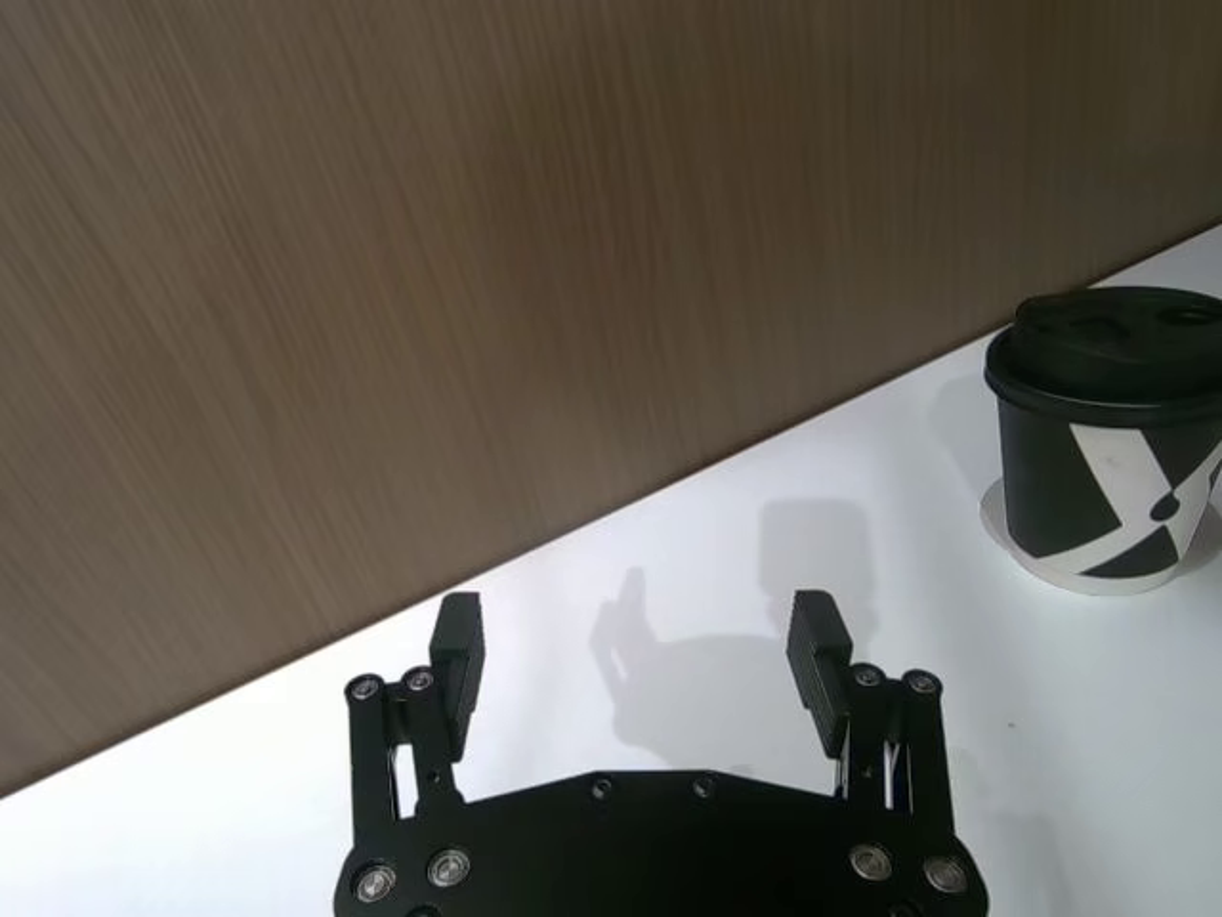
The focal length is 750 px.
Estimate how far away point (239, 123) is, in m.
0.283
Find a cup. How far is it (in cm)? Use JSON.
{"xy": [1104, 373], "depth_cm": 24.8}
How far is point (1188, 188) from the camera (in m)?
0.558
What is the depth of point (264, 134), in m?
0.288
